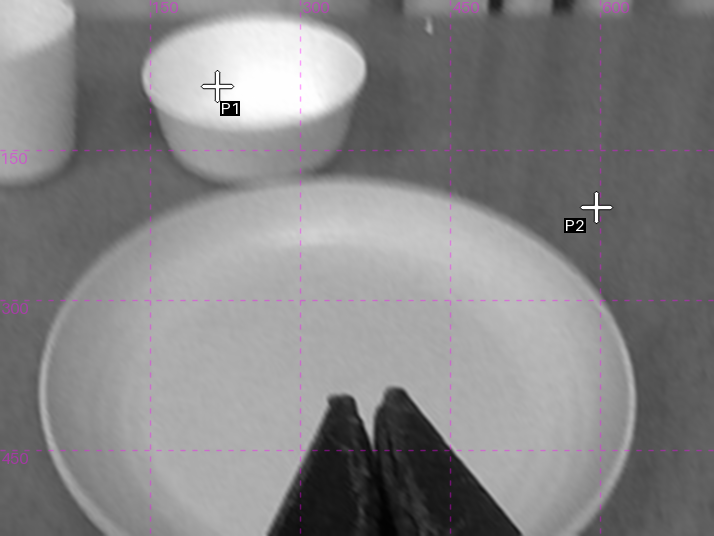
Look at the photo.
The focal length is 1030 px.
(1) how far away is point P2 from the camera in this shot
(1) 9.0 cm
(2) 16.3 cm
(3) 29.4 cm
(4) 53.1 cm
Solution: 4
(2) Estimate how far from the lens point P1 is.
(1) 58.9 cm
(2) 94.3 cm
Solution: 1
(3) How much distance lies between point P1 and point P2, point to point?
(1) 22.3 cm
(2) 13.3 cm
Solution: 1
